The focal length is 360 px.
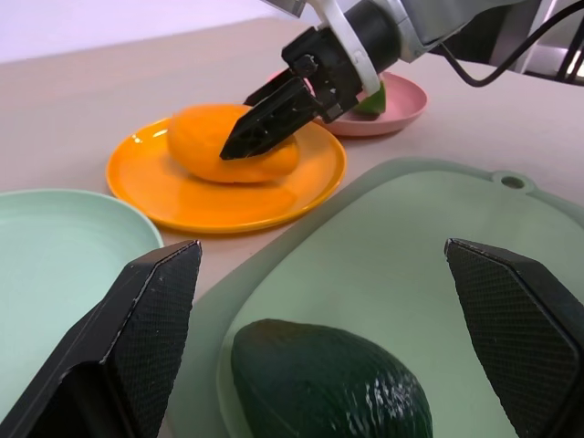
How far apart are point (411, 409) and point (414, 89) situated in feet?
1.274

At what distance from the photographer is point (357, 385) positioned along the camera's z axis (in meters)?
0.101

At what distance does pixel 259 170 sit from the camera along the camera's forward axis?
0.891ft

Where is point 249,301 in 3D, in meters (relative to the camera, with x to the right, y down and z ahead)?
(-0.023, 0.043, 0.191)

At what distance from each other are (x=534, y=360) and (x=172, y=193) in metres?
0.252

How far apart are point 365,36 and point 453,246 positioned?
0.184 meters

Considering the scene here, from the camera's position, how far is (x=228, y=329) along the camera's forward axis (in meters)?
0.177

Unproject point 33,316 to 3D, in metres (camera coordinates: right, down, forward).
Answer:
(-0.141, 0.052, 0.193)

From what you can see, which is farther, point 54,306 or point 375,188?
point 375,188

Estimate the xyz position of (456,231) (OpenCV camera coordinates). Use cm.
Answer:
(11.6, 0.7, 25.2)

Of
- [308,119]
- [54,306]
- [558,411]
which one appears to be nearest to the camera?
[558,411]

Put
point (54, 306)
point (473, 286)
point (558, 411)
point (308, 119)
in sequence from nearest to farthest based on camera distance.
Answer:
point (558, 411) → point (473, 286) → point (54, 306) → point (308, 119)

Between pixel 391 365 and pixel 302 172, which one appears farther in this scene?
pixel 302 172

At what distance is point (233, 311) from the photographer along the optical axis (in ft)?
0.625

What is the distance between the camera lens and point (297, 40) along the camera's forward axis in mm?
248

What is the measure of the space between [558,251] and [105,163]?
0.358m

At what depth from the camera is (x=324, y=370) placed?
107 millimetres

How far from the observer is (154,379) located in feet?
0.231

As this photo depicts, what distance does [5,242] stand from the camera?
9.14 inches

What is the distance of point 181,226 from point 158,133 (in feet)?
0.431

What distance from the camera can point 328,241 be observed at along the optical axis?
0.785 feet

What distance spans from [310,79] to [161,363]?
217mm

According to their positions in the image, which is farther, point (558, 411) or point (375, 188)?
point (375, 188)
